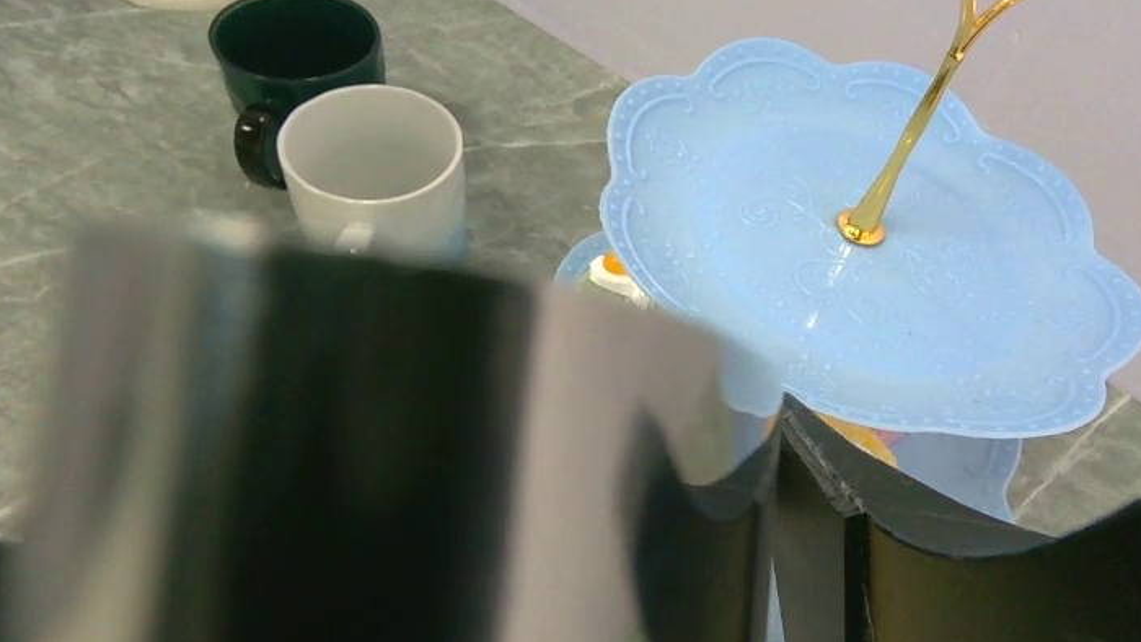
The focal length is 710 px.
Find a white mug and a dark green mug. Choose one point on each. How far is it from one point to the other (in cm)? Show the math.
White mug: at (369, 142), depth: about 39.2 cm
Dark green mug: at (292, 36), depth: about 43.1 cm
Difference in the image plane: about 9.9 cm
Depth difference = 43.1 - 39.2 = 3.9 cm
Straight-line distance = sqrt(difference in the image plane^2 + depth difference^2) = sqrt(9.9^2 + 3.9^2) = 10.6 cm
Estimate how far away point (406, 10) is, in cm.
56.7
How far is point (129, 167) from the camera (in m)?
0.425
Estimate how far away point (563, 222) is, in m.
0.464
